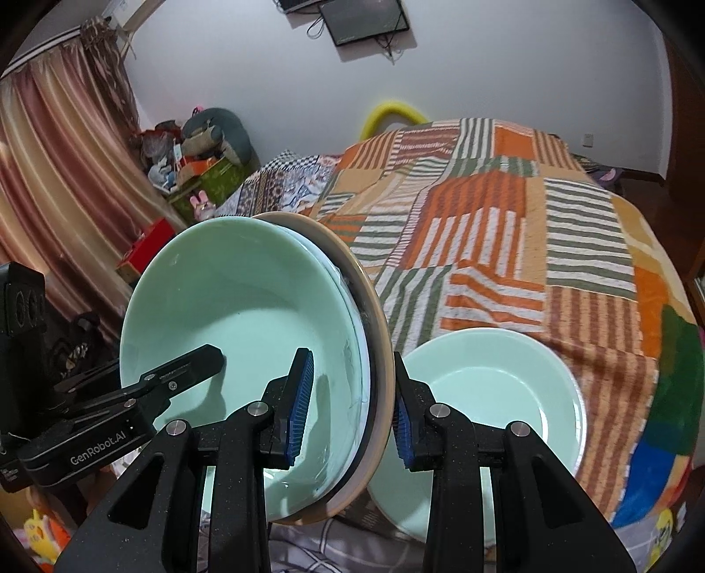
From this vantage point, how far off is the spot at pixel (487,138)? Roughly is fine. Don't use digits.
Five hundred sixty-three millimetres.

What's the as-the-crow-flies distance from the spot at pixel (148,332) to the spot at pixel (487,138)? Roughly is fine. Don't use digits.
Seven hundred eighty-six millimetres.

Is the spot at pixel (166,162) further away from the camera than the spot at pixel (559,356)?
Yes.

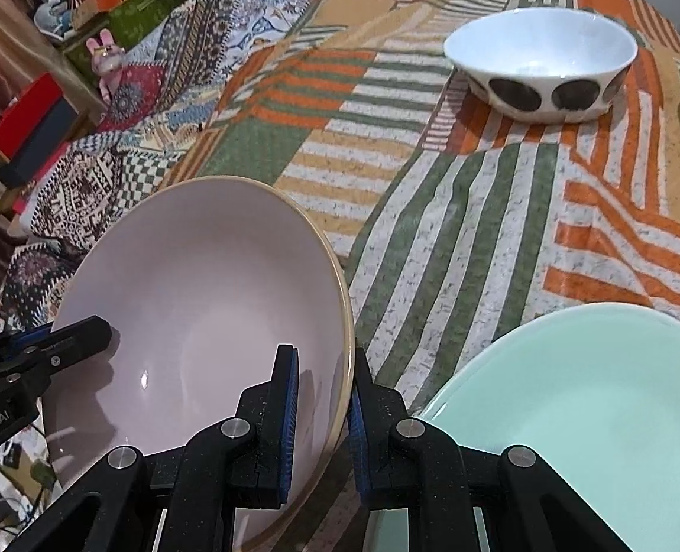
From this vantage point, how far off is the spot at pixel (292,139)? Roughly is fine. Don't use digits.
Two hundred seventy-one millimetres.

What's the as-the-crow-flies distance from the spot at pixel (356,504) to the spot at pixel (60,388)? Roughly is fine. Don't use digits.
One hundred fifty-four millimetres.

